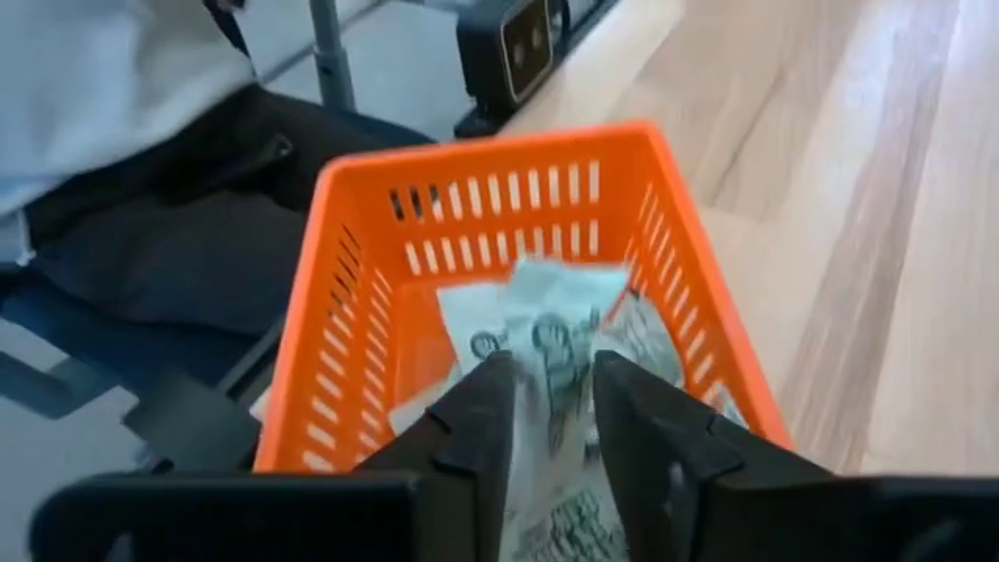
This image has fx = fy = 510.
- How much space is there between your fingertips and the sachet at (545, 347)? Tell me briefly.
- Distance from the claw tips to the sachet at (545, 347) is estimated at 25 millimeters.
